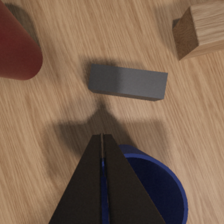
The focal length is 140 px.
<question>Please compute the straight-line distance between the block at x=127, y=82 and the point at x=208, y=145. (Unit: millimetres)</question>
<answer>140 mm</answer>
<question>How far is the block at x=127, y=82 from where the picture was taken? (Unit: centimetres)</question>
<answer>15.9 cm</answer>
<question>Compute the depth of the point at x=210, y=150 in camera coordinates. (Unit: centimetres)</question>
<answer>19.6 cm</answer>
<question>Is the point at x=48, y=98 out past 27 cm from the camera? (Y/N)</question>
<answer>N</answer>
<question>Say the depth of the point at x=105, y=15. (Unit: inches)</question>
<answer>7.7 in</answer>
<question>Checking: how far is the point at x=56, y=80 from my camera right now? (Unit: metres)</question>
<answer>0.197 m</answer>
